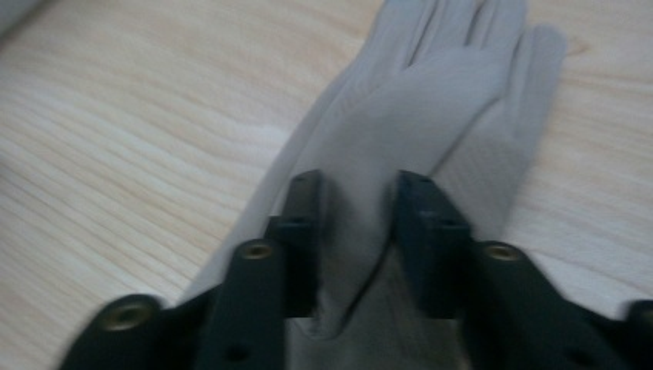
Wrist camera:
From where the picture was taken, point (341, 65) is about 153 millimeters away.
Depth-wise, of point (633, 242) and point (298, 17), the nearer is point (633, 242).
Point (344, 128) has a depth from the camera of 113 millimeters.
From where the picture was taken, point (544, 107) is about 119 millimeters away.
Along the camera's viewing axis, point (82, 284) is 121 millimeters out.
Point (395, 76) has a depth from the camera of 126 millimeters.
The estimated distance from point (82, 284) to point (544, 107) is 179 millimeters.
